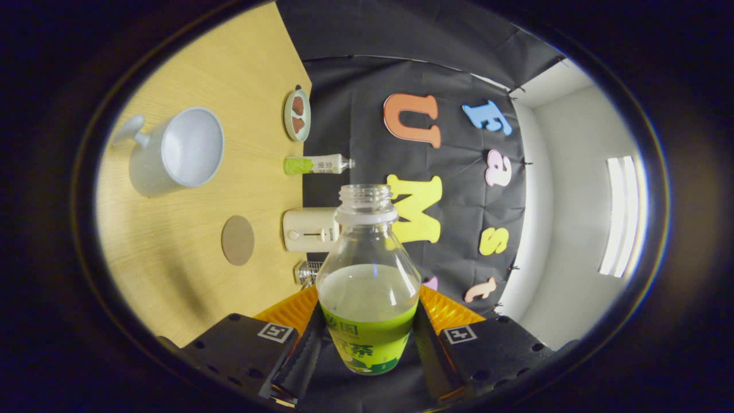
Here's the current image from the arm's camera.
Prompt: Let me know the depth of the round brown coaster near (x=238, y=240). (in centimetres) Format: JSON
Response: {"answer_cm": 31.0}

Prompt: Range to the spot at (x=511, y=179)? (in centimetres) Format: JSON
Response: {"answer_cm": 91.3}

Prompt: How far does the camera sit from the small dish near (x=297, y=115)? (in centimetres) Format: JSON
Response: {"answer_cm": 53.2}

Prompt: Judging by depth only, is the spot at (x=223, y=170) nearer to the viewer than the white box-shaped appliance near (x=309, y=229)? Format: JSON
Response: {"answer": true}

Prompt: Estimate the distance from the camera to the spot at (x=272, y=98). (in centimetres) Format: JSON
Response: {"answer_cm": 37.5}

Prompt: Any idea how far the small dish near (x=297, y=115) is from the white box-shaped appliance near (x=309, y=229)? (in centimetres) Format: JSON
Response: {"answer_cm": 45.7}

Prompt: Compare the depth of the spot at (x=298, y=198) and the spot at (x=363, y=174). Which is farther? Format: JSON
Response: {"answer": "spot at (x=363, y=174)"}

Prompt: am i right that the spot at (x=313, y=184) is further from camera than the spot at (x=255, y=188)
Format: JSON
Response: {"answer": true}

